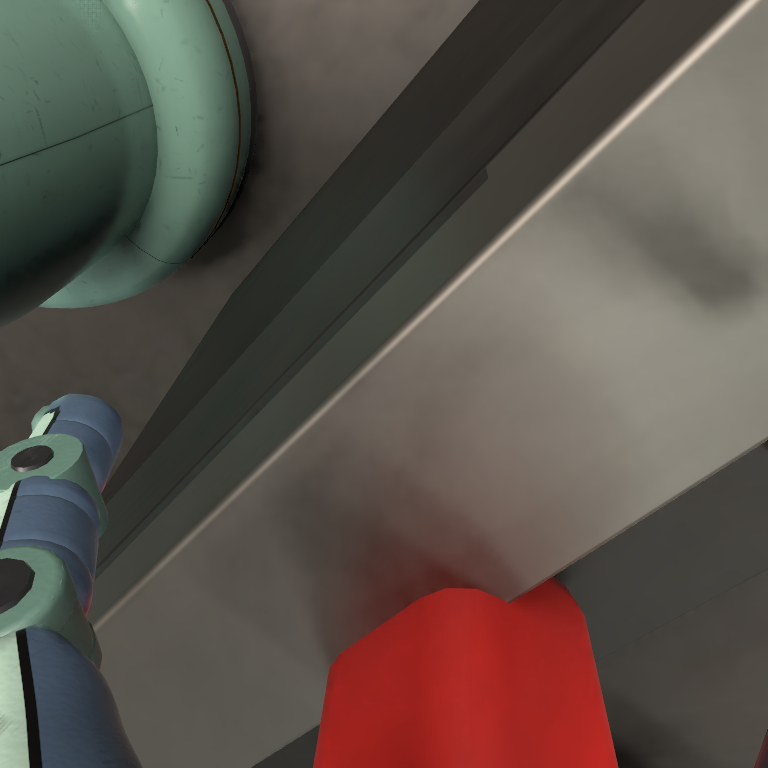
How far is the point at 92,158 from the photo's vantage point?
0.562 m

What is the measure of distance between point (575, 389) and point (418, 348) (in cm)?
2.7

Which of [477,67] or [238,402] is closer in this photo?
[238,402]

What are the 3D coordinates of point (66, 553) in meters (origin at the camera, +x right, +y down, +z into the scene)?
(-0.032, 0.017, 0.068)

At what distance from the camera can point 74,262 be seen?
1.965 ft

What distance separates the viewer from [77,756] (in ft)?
0.151

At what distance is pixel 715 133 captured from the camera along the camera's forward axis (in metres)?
0.089

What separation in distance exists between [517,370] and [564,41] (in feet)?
0.273

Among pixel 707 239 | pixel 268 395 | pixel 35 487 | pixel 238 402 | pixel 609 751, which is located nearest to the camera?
pixel 35 487

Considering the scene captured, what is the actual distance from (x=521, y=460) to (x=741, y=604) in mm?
115

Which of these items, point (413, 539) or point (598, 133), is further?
point (413, 539)

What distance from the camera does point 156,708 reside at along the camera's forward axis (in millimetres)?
167

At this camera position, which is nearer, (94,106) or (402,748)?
(402,748)

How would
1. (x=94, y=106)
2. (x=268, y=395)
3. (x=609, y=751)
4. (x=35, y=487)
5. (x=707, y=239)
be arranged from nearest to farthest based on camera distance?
1. (x=35, y=487)
2. (x=707, y=239)
3. (x=609, y=751)
4. (x=268, y=395)
5. (x=94, y=106)

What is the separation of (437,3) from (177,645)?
78.8 cm

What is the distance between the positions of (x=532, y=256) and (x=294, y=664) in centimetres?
10.8

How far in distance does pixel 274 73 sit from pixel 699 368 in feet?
2.683

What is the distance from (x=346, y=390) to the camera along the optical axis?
11.4 centimetres

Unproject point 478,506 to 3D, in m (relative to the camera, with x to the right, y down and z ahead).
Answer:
(0.018, 0.023, 0.125)

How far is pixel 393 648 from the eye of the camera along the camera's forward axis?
0.135 meters

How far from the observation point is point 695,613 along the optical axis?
192 millimetres

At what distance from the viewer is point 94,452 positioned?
8.6 centimetres

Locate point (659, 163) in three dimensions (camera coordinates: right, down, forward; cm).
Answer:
(3.7, -3.0, 9.1)
